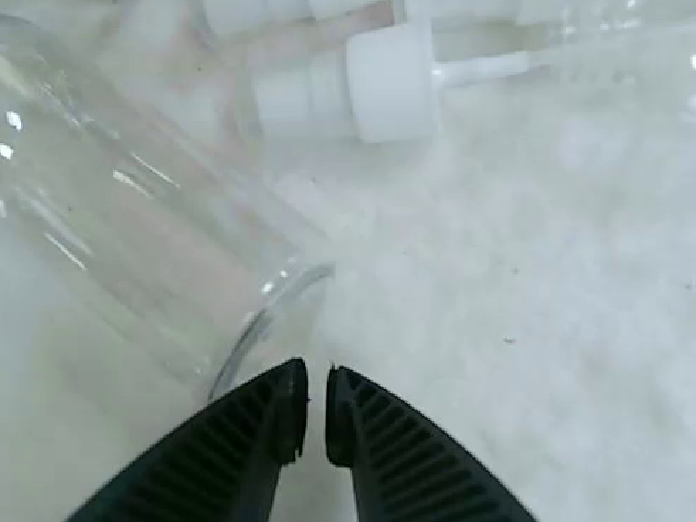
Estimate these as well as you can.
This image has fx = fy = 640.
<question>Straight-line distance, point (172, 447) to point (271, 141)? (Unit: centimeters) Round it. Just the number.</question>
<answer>7</answer>
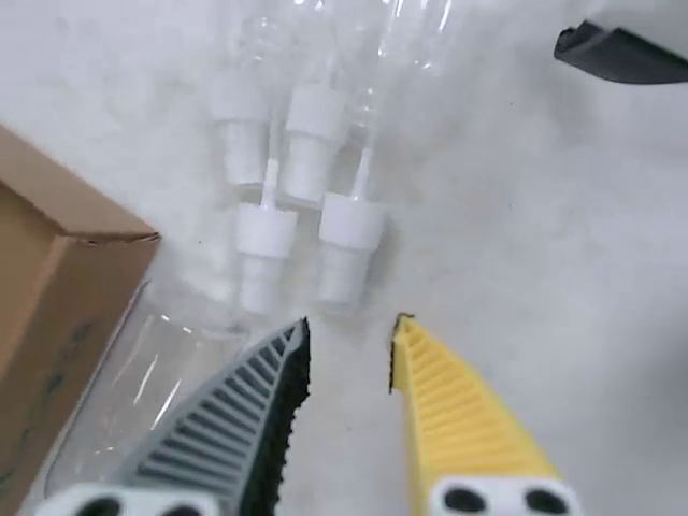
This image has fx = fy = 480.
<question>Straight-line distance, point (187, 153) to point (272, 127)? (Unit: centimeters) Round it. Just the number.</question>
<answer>4</answer>
